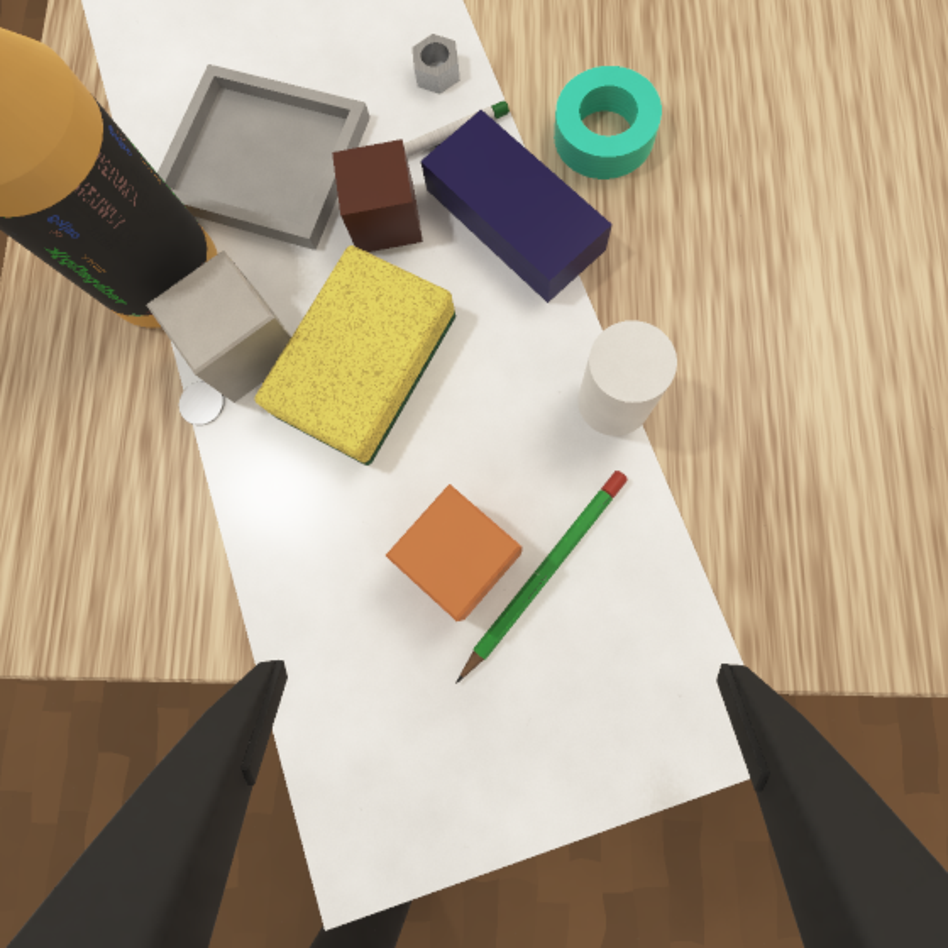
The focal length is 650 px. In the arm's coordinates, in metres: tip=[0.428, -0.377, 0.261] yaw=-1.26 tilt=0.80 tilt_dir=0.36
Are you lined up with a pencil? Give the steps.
Pencil: at (544, 573)
Going straight down, the gripper lands at: (511, 633)
Gap right in the picture ≈ 0.017 m
Gap up in the picture ≈ 0.029 m
Picture right, in the arm's axes = (cos(yaw), sin(yaw)) = (cos(-1.26), sin(-1.26)) = (0.306, -0.952)
Picture up, in the arm's axes = (-sin(yaw), cos(yaw)) = (0.952, 0.306)
Move = gap right × picture right + gap up × picture up = 0.017 × (0.306, -0.952) + 0.029 × (0.952, 0.306) = (0.033, -0.007) m
Goal = tip + move = (0.428, -0.377) + (0.033, -0.007) = (0.461, -0.384) m
Distance to move = √(0.033² + (-0.007)²) = 0.034 m
Lined up (within 0.02 m)? 0.034 ≥ 0.02, so no
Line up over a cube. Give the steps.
Cube: at (454, 552)
Going straight down, the gripper lands at: (511, 633)
Gap right in the picture ≈ -0.024 m
Gap up in the picture ≈ 0.036 m
Picture right, in the arm's axes = (cos(yaw), sin(yaw)) = (cos(-1.26), sin(-1.26)) = (0.306, -0.952)
Picture up, in the arm's axes = (-sin(yaw), cos(yaw)) = (0.952, 0.306)
Move = gap right × picture right + gap up × picture up = -0.024 × (0.306, -0.952) + 0.036 × (0.952, 0.306) = (0.027, 0.034) m
Goal = tip + move = (0.428, -0.377) + (0.027, 0.034) = (0.455, -0.343) m
Distance to move = √(0.027² + 0.034²) = 0.043 m
Lined up before the move (within 0.02 m)? 0.043 ≥ 0.02, so no
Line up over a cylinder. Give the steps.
Cylinder: at (625, 376)
Going straight down, the gripper lands at: (511, 633)
Gap right in the picture ≈ 0.052 m
Gap up in the picture ≈ 0.112 m
Picture right, in the arm's axes = (cos(yaw), sin(yaw)) = (cos(-1.26), sin(-1.26)) = (0.306, -0.952)
Picture up, in the arm's axes = (-sin(yaw), cos(yaw)) = (0.952, 0.306)
Move = gap right × picture right + gap up × picture up = 0.052 × (0.306, -0.952) + 0.112 × (0.952, 0.306) = (0.123, -0.015) m
Goal = tip + move = (0.428, -0.377) + (0.123, -0.015) = (0.551, -0.392) m
Distance to move = √(0.123² + (-0.015)²) = 0.124 m
Lined up before the move (within 0.02 m)? 0.124 ≥ 0.02, so no
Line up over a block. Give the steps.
Block: at (222, 327)
Going straight down, the gripper lands at: (511, 633)
Gap right in the picture ≈ -0.138 m
Gap up in the picture ≈ 0.144 m
Picture right, in the arm's axes = (cos(yaw), sin(yaw)) = (cos(-1.26), sin(-1.26)) = (0.306, -0.952)
Picture up, in the arm's axes = (-sin(yaw), cos(yaw)) = (0.952, 0.306)
Move = gap right × picture right + gap up × picture up = -0.138 × (0.306, -0.952) + 0.144 × (0.952, 0.306) = (0.095, 0.175) m
Goal = tip + move = (0.428, -0.377) + (0.095, 0.175) = (0.523, -0.202) m
Distance to move = √(0.095² + 0.175²) = 0.199 m
Lined up before the move (within 0.02 m)? 0.199 ≥ 0.02, so no
